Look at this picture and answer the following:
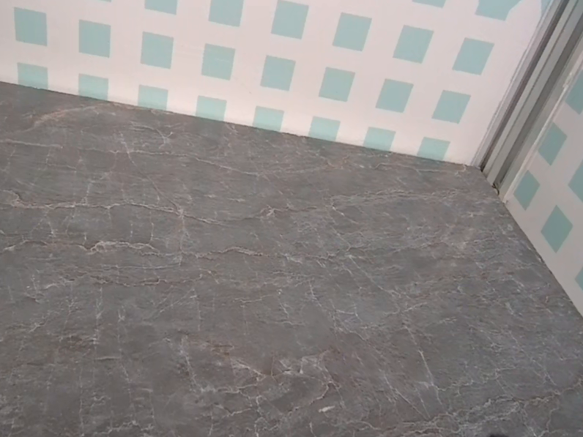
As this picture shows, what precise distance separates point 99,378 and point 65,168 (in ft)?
0.566

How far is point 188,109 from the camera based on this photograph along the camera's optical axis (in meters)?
0.494

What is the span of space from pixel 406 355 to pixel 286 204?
5.44 inches

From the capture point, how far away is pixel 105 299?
0.879 ft

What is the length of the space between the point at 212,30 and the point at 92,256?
0.835 ft

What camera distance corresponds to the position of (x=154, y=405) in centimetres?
23.1

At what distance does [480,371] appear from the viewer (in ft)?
1.001

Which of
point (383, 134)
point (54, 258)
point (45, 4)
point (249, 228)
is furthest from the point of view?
point (383, 134)

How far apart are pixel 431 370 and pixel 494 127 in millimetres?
316

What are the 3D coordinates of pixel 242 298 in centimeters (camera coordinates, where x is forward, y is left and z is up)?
(29.8, 3.2, -4.4)

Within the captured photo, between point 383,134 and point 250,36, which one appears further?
point 383,134

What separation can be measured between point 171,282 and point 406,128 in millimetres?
329

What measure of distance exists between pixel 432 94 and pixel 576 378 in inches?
11.08

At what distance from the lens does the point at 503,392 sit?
0.973ft

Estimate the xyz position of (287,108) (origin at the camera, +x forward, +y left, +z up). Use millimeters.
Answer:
(504, 7, 107)

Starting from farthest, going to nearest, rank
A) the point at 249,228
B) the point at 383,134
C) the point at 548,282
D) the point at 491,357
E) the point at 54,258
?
the point at 383,134, the point at 548,282, the point at 249,228, the point at 491,357, the point at 54,258

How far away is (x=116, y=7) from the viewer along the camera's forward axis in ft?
1.420

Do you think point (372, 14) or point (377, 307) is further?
point (372, 14)

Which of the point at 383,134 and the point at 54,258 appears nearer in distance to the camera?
the point at 54,258

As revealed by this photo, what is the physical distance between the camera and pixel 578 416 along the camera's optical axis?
0.298 metres

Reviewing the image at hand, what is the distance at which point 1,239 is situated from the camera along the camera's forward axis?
11.02 inches

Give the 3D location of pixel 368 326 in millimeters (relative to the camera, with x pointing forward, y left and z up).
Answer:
(308, -44, -60)

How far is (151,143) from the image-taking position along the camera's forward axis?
402 mm
